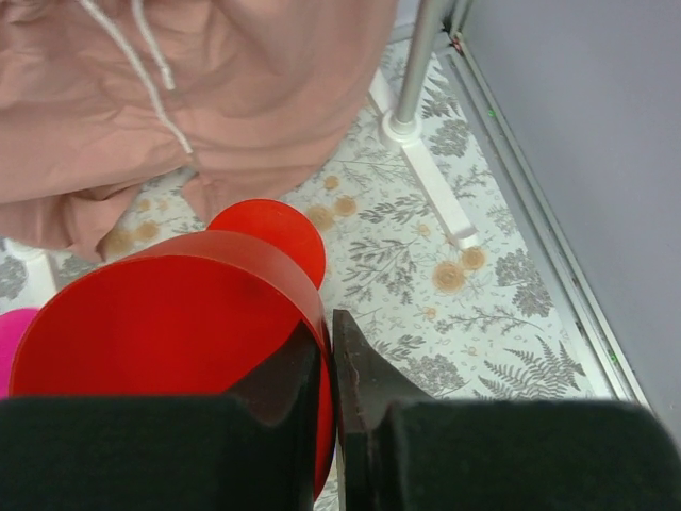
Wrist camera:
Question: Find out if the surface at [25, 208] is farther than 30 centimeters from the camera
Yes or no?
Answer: Yes.

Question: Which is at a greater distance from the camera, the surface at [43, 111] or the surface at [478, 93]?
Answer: The surface at [478, 93].

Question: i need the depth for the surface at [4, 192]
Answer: 40.5 centimeters.

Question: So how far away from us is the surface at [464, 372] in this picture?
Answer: 54.8 centimeters.

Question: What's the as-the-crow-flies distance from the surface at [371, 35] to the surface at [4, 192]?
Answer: 36.1 centimeters.

